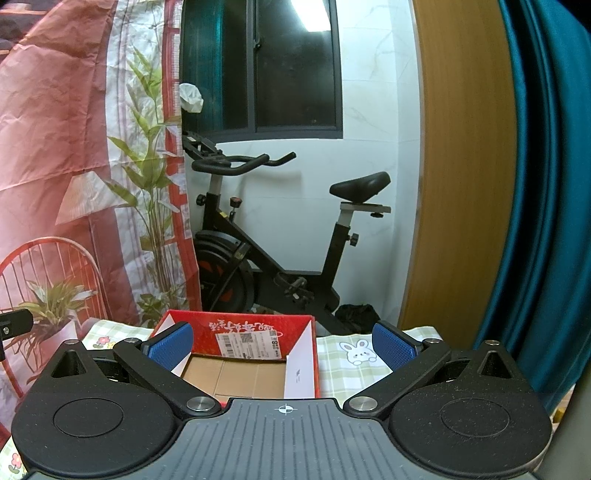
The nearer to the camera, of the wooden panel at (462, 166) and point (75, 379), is point (75, 379).
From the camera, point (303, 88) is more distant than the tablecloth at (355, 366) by 72.3 centimetres.
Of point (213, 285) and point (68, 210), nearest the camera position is point (68, 210).
